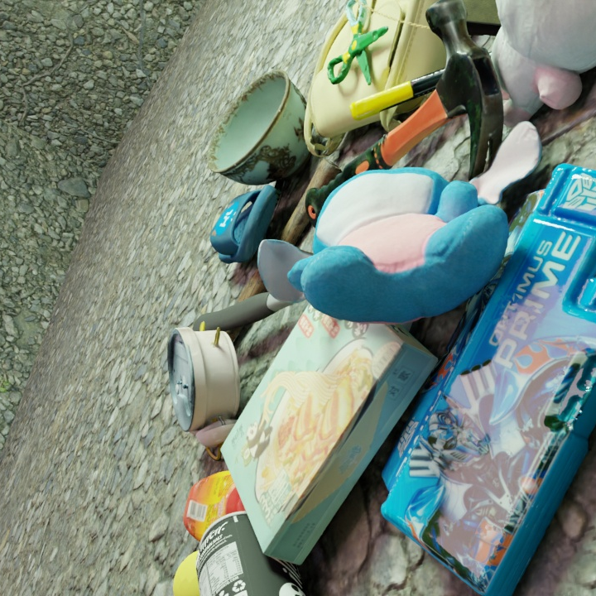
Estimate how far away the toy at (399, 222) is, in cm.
52.9
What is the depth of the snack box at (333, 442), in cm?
61.2
